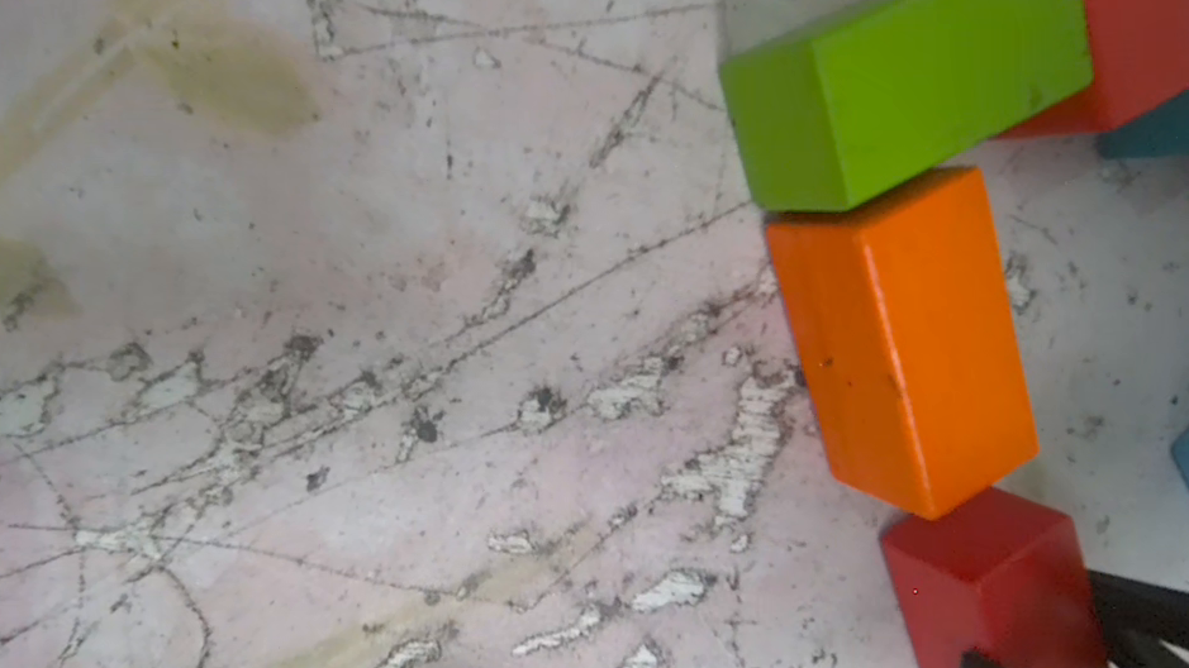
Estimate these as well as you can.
Prompt: Estimate the actual length of the orange brick located at (897, 301). Answer in cm.
Response: 6.1 cm

